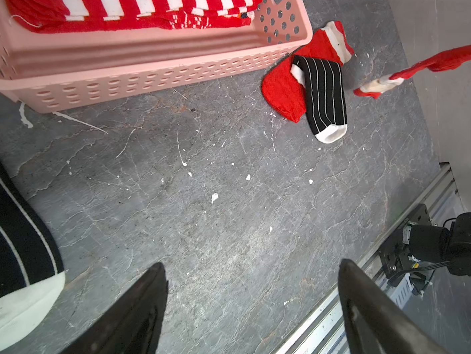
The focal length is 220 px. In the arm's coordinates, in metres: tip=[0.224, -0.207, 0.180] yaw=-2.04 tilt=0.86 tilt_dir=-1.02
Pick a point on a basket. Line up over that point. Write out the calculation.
Basket: at (32, 55)
Going straight down, the gripper lands at: (171, 235)
Offset right in the image ≈ -0.131 m
Offset up in the image ≈ 0.149 m
Image right, in the arm's axes = (cos(yaw), sin(yaw)) = (cos(-2.04), sin(-2.04)) = (-0.452, -0.892)
Image up, in the arm's axes = (-sin(yaw), cos(yaw)) = (0.892, -0.452)
Move = offset right × image right + offset up × image up = -0.131 × (-0.452, -0.892) + 0.149 × (0.892, -0.452) = (0.192, 0.050) m
Goal = tip + move = (0.224, -0.207) + (0.192, 0.050) = (0.416, -0.157) m
Distance to move = √(0.192² + 0.050²) = 0.198 m
Lined up to begin with (within 0.02 m)? 0.198 ≥ 0.02, so no
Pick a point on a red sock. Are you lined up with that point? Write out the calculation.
Red sock: at (283, 92)
Going straight down, the gripper lands at: (171, 235)
Offset right in the image ≈ 0.146 m
Offset up in the image ≈ 0.184 m
Image right, in the arm's axes = (cos(yaw), sin(yaw)) = (cos(-2.04), sin(-2.04)) = (-0.452, -0.892)
Image up, in the arm's axes = (-sin(yaw), cos(yaw)) = (0.892, -0.452)
Move = offset right × image right + offset up × image up = 0.146 × (-0.452, -0.892) + 0.184 × (0.892, -0.452) = (0.098, -0.213) m
Goal = tip + move = (0.224, -0.207) + (0.098, -0.213) = (0.322, -0.420) m
Distance to move = √(0.098² + (-0.213)²) = 0.234 m
Lined up (within 0.02 m)? 0.234 ≥ 0.02, so no
